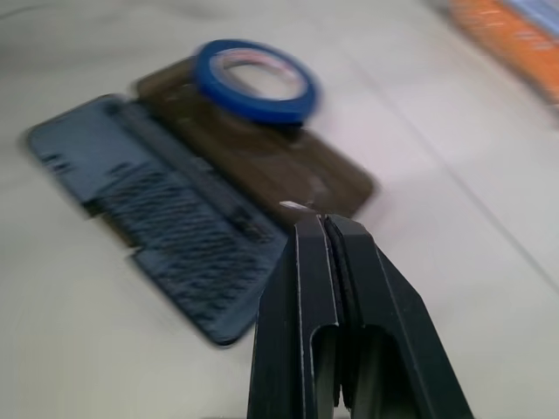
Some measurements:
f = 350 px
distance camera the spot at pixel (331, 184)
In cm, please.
26.1 cm
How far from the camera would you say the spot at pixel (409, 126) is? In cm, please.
32.7 cm
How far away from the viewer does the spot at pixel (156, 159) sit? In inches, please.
9.5 in
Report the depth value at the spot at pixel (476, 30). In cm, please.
37.0 cm
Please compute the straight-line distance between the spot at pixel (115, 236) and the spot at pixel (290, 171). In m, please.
0.128 m
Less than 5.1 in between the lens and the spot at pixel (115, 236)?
No
